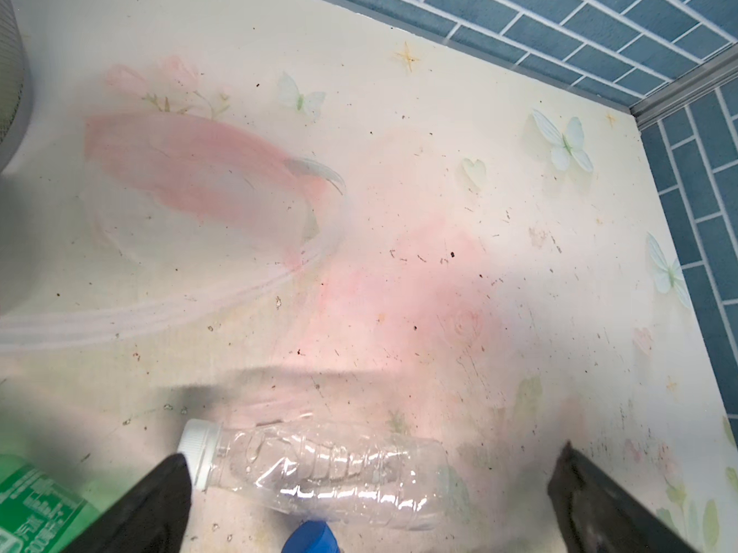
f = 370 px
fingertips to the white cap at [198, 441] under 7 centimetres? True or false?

false

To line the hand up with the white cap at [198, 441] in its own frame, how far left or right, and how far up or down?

9.0 centimetres left, then 8.4 centimetres down

